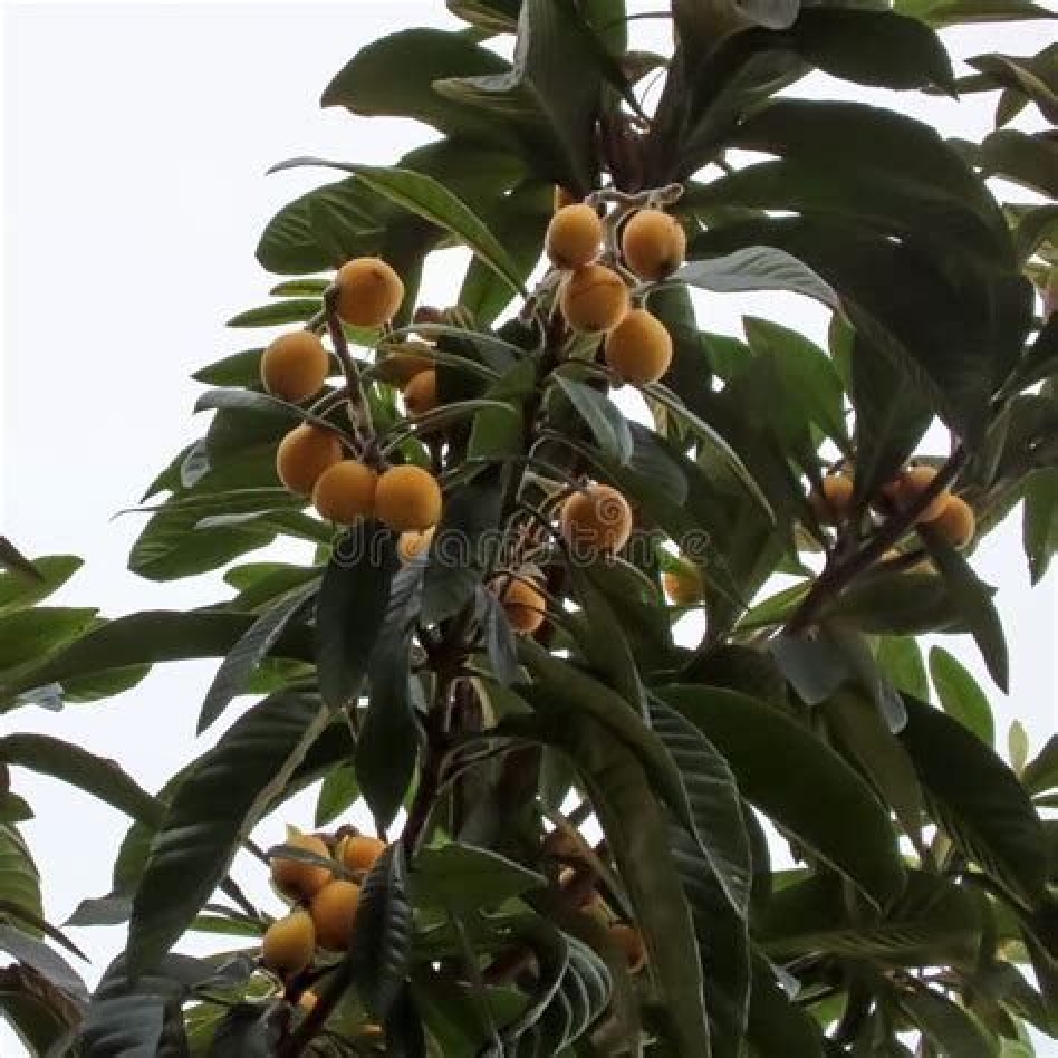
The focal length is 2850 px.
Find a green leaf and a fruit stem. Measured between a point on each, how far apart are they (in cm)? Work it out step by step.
Green leaf: pixel (217, 818), depth: about 143.7 cm
Fruit stem: pixel (871, 547), depth: about 172.5 cm
Gap in the image plane: about 38.9 cm
Depth gap = 172.5 - 143.7 = 28.8 cm
Total distance = sqrt(gap in the image plane^2 + depth gap^2) = sqrt(38.9^2 + 28.8^2) = 48.4 cm
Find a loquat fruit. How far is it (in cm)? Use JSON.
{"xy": [639, 349], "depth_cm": 141.3}
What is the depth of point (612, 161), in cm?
169.3
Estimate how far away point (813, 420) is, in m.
1.84
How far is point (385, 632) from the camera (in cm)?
143.8
